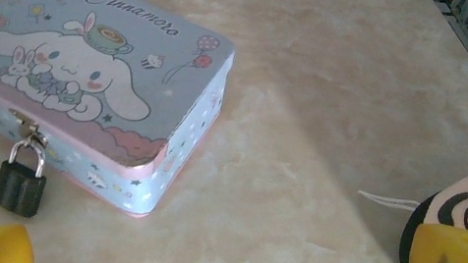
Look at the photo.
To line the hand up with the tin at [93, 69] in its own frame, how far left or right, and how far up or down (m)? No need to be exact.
0.08 metres left, 0.02 metres down.
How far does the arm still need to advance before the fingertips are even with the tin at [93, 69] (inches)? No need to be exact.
Approx. 7 inches.
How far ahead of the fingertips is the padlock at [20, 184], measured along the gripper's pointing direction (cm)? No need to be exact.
Approx. 13 centimetres.
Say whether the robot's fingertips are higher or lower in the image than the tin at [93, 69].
Lower.
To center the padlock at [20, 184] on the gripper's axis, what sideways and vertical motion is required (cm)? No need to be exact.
13 centimetres left, 9 centimetres down.
